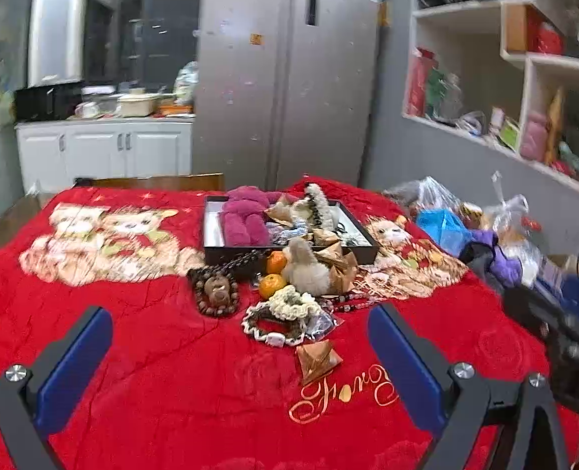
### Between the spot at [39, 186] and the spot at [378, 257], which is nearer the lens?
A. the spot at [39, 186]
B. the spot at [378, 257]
B

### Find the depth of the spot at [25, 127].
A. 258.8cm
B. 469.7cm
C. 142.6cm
C

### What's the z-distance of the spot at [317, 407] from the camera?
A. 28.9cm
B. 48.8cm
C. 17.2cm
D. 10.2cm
A

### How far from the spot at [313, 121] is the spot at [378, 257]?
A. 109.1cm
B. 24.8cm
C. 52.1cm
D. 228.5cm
A

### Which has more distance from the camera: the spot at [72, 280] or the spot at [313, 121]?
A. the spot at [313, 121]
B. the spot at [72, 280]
A

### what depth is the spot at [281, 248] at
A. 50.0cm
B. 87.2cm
A

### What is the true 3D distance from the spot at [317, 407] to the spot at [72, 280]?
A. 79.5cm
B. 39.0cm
B

